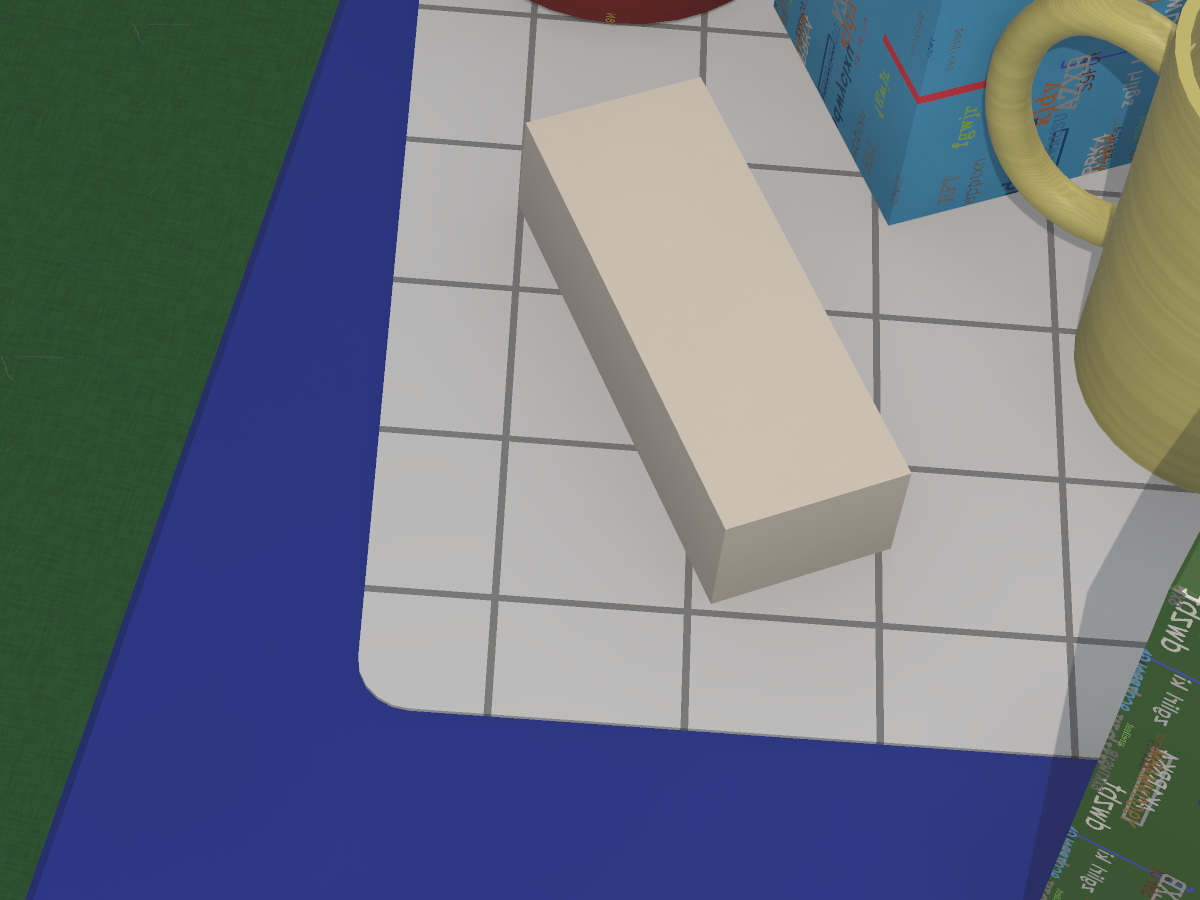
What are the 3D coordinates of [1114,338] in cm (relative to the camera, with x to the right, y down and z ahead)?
(10.9, -2.4, 70.2)

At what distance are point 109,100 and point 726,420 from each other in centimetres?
110.6

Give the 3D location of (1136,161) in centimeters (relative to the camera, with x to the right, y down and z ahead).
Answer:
(11.0, -5.9, 67.9)

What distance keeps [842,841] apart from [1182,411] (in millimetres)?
118

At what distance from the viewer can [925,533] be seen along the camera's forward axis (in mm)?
703

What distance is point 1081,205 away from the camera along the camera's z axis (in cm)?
71.9

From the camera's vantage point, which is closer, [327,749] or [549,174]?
[327,749]

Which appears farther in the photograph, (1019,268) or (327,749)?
(1019,268)

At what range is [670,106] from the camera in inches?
28.57

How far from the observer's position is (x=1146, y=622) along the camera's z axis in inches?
27.33

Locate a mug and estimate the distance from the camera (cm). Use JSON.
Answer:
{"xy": [1136, 235], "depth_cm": 67.9}

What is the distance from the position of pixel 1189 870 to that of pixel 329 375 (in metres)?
0.227

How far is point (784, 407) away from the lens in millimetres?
683

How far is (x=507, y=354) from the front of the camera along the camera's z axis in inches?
28.36

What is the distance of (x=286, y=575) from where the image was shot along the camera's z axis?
68.6 centimetres

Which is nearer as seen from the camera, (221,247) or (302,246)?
(302,246)

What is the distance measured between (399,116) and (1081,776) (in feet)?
0.715

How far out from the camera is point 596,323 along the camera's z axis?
2.333 feet
